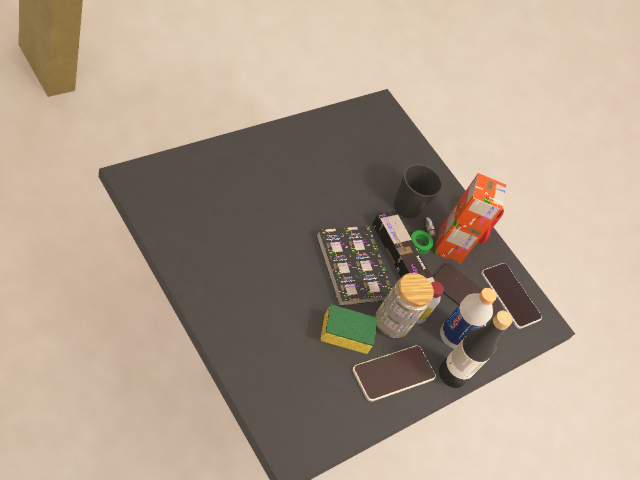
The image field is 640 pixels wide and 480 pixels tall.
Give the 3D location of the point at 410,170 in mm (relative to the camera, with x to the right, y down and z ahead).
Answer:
(198, -152, 1880)

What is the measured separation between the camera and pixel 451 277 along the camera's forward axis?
184.6 centimetres

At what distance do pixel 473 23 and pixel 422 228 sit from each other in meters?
1.84

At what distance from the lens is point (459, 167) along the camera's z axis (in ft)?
9.86

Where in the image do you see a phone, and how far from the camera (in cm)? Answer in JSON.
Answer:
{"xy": [393, 373], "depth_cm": 166.9}

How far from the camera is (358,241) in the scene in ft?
5.94

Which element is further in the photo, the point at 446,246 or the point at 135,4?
the point at 135,4

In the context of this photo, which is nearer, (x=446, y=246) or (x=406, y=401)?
(x=406, y=401)

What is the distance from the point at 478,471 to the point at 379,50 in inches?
63.83

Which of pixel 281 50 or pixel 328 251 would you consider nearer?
pixel 328 251

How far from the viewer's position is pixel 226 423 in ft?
7.30

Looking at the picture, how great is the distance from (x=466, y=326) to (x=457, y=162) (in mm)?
1414

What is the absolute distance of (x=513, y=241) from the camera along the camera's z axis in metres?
2.88

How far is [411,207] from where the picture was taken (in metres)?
1.88

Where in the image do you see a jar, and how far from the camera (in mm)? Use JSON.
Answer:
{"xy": [404, 305], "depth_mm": 1630}

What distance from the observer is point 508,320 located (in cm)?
153.6

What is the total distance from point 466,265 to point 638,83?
2102 millimetres

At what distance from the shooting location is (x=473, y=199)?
1723 millimetres

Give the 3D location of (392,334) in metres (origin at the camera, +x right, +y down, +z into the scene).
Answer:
(0.144, 0.188, 1.709)
